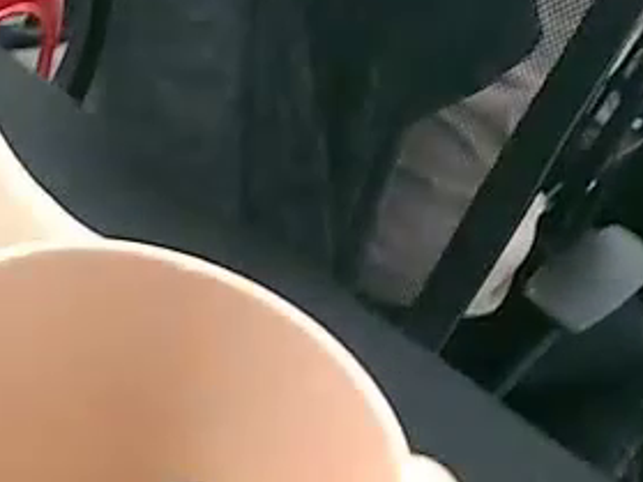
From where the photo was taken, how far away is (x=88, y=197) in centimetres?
53.7

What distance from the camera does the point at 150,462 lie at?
0.205 meters

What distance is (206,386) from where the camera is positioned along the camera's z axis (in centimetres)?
19.8

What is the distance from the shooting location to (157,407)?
20.0cm

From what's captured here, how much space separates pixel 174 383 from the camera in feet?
0.650

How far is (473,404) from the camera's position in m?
0.453

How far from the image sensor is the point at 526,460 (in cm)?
43.9
